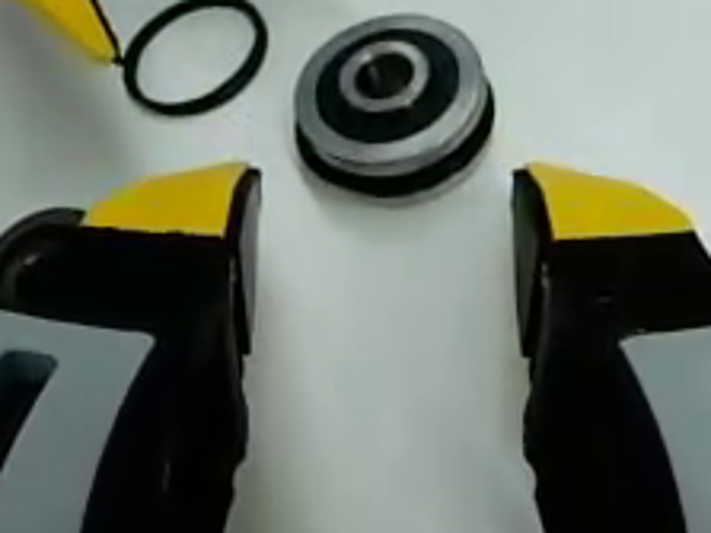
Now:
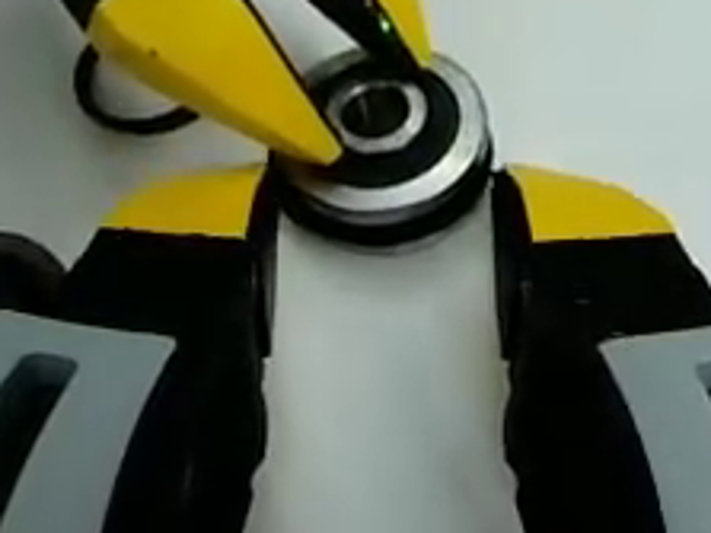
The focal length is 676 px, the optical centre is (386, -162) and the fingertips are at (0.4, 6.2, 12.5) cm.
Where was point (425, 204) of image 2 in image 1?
[432, 154]
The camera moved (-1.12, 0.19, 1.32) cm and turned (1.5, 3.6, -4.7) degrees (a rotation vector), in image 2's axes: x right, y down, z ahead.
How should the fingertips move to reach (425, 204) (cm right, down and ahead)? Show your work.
Match in image 1: (432, 154)
Lens distortion: noticeable, but triangulation still works here
Without the rotation = (432, 154) rotated by (-1.5, -3.6, 4.7) degrees = (363, 176)
Shift in x = 363 - 425 = -62 px
Pixels from centre = 363 - 386 = -23 px
Depth = (focal length * move right - pixels from centre * move ahead) / shift = (676 * (-1.12) - (-23) * 1.32) / (-62) = (-757.12 - (-30.36)) / (-62) = -726.76 / (-62) = 11.7 cm
Right of the camera ≈ 0.8 cm
Down from the camera ≈ 7.1 cm
From the fingertips = (right, down, depth) - fingertips = (0.8, 7.1, 11.7) - (0.4, 6.2, 12.5) = (0.4, 0.9, -0.8) cm
Is that point where the fingertips would close? yes
